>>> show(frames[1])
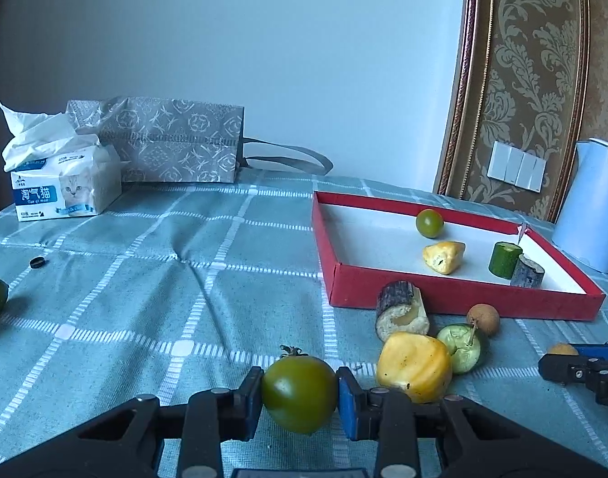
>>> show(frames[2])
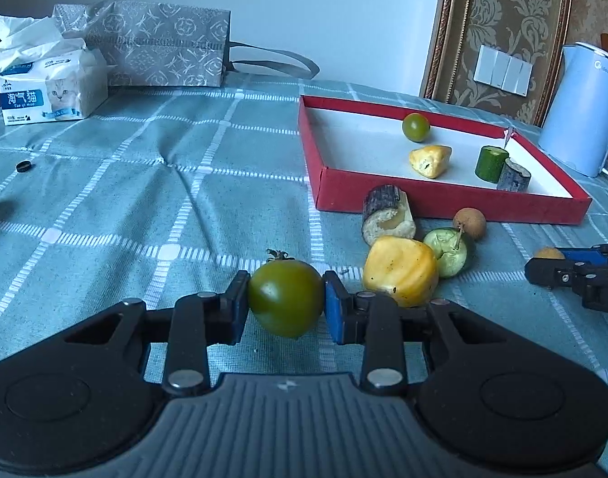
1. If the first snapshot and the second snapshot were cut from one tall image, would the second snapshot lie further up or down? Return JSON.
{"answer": "down"}
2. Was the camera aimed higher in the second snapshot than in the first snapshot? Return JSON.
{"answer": "no"}
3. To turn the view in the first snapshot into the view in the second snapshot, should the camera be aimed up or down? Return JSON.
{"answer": "down"}
